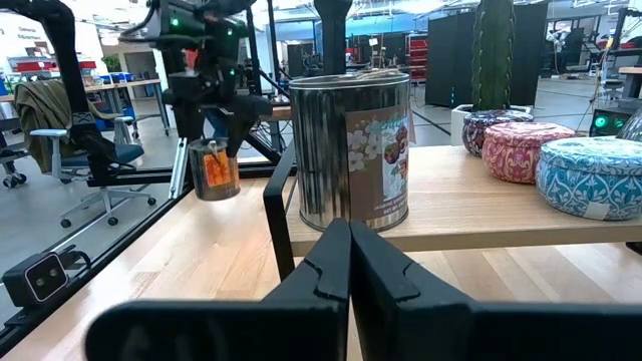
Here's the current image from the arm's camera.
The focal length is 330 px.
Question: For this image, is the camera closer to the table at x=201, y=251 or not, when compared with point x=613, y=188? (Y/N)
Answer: N

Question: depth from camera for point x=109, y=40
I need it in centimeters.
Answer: About 402.4 centimeters.

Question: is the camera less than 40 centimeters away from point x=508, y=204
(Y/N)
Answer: Y

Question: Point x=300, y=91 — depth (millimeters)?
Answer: 178 millimeters from the camera.

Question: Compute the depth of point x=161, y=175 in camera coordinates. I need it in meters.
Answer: Somewhere near 0.786 meters.

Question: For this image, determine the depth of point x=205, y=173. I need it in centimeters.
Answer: I'd say 54.3 centimeters.

